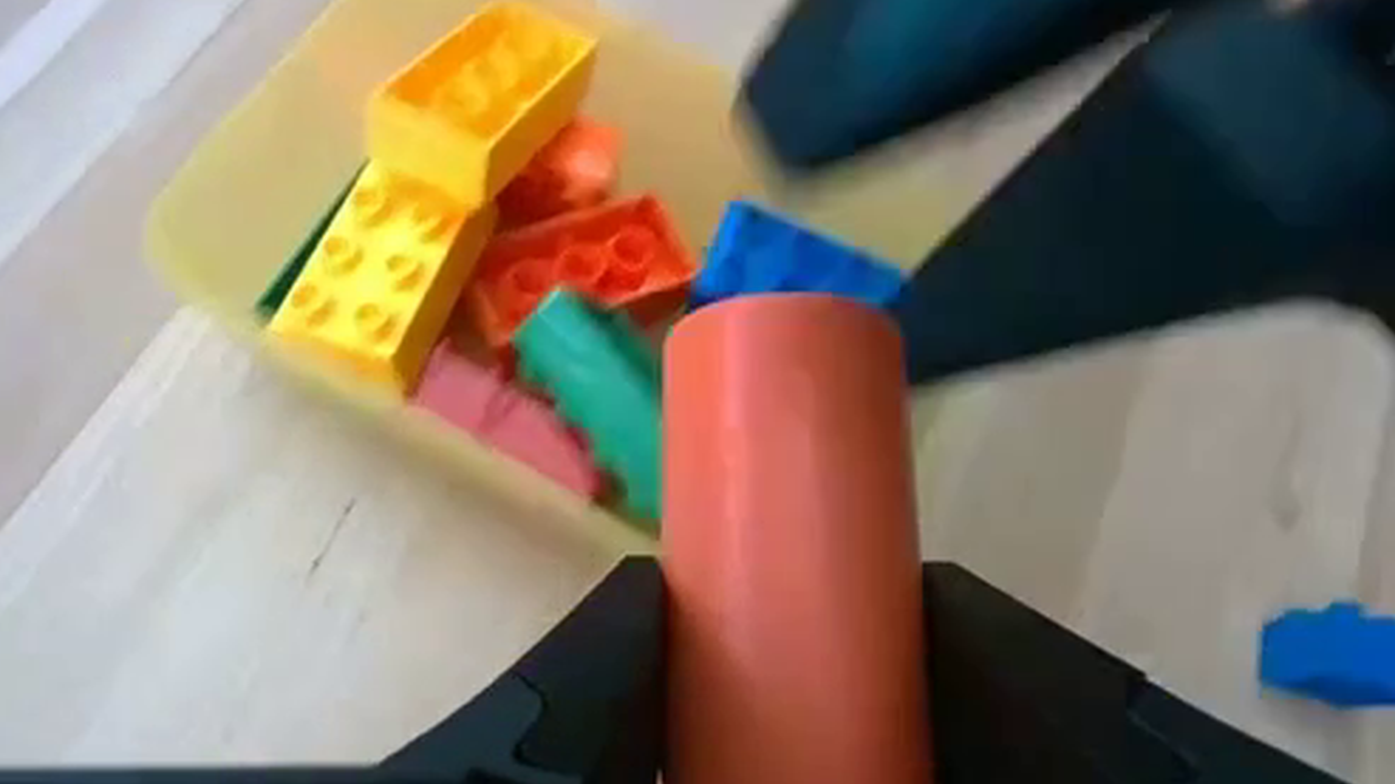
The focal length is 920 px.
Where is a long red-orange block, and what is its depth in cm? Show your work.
Location: (793, 595)
Edges: (666, 590), (921, 587)
Apparent size = sqrt((921 - 666)^2 + (590 - 587)^2) = 255 px
Physical size: about 2.6 cm
Depth = focal length * physical size / apparent size = 920 * 2.6 / 255 = 9.4 cm
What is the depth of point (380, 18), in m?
0.237
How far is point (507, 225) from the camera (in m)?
0.261
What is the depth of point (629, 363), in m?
0.224
